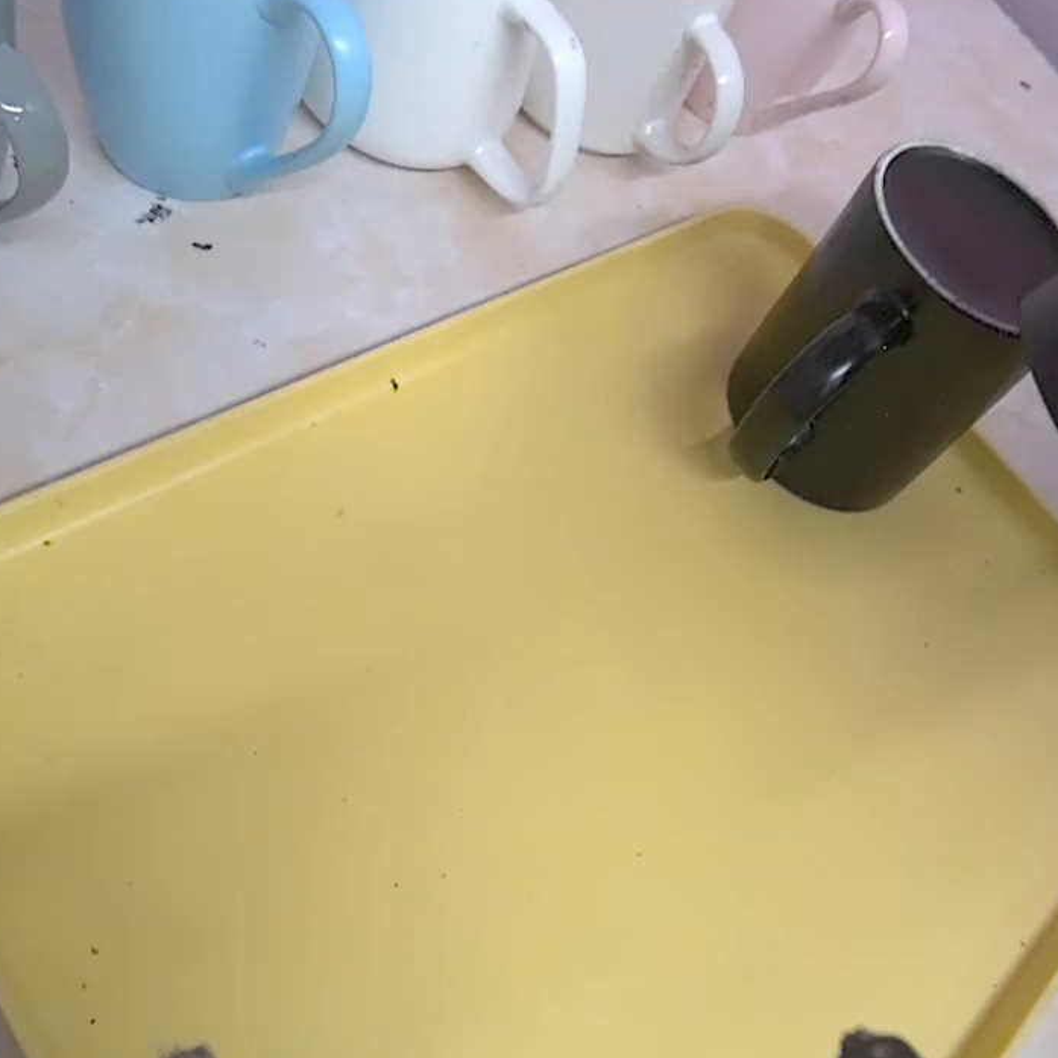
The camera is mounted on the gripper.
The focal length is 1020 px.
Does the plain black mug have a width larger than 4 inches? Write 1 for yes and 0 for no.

0

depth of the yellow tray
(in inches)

approximately 11.3 inches

